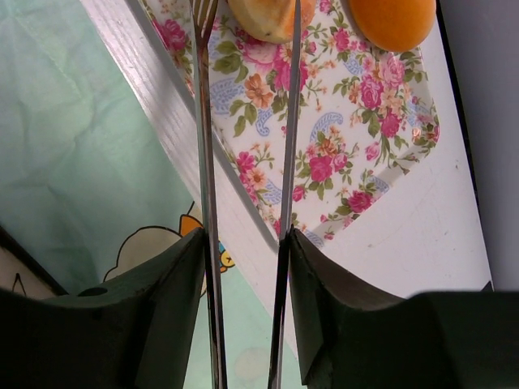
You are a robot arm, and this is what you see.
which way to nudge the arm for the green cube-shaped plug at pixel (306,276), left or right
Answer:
No green cube-shaped plug in view.
